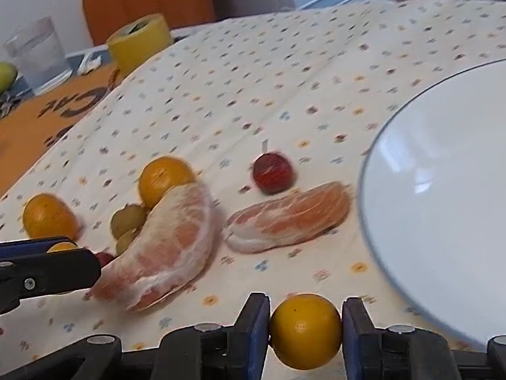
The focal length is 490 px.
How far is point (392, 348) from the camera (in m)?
0.100
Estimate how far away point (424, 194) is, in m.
0.244
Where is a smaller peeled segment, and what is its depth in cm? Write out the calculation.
Location: (293, 219)
Edges: (281, 197), (294, 243)
Size in the image = √((294 − 281)² + (243 − 197)²) = 48 px
Real size ≈ 2.5 cm
Distance from the camera = focal length × real size ÷ size in the image = 490 × 2.5 ÷ 48 = 25.5 cm
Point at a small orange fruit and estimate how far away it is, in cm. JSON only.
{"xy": [161, 174], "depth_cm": 30.5}
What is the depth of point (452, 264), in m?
0.216
